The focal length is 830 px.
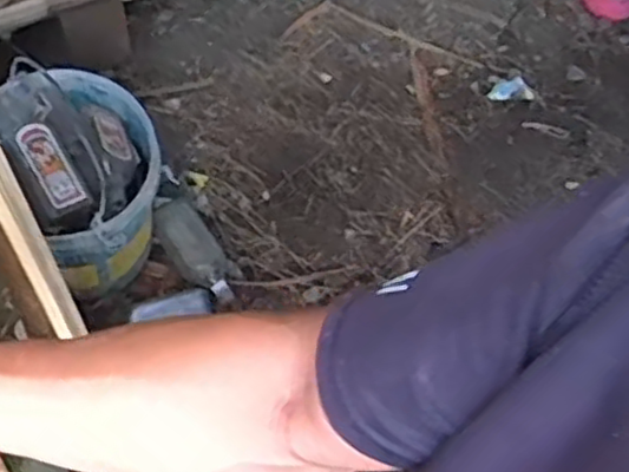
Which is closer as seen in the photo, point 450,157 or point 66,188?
point 66,188

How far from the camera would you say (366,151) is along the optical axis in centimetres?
179.0

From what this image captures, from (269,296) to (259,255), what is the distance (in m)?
0.092

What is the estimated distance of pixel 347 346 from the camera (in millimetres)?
350

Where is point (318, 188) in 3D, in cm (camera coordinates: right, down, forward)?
(0.7, -9.9, 174.5)

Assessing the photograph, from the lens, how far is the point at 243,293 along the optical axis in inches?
62.34

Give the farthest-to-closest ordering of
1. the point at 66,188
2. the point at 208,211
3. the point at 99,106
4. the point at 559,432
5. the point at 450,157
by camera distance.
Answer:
the point at 450,157 → the point at 208,211 → the point at 99,106 → the point at 66,188 → the point at 559,432

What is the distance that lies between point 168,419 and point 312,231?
52.10 inches

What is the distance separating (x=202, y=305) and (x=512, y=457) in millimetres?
1262

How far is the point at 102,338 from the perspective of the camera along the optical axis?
0.416 metres

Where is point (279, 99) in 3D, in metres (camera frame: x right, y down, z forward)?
(-0.078, -0.296, 1.820)

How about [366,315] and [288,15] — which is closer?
[366,315]

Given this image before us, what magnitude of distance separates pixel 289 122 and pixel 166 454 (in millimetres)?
1434

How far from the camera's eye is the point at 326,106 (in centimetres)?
182.9

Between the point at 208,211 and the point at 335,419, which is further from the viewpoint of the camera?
the point at 208,211

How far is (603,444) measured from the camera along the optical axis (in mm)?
248

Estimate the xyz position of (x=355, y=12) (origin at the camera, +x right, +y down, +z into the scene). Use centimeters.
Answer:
(9.4, -51.8, 196.3)

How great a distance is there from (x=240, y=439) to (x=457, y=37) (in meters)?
1.733

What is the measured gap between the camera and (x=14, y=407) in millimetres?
411

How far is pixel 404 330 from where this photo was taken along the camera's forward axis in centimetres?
32.8

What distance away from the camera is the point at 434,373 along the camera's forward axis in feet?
1.006

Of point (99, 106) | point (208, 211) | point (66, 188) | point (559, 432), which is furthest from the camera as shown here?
point (208, 211)

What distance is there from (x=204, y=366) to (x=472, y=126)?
1569 millimetres
